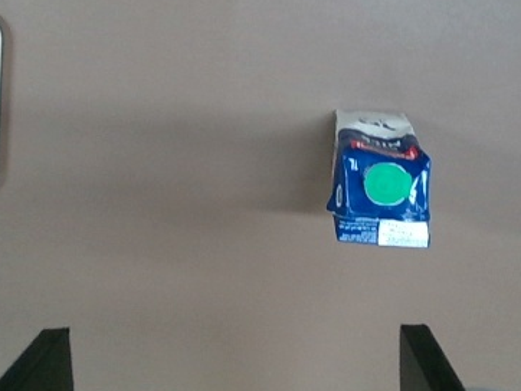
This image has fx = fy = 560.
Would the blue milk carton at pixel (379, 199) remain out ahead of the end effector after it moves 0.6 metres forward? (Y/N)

N.

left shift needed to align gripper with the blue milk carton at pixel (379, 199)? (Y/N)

N.

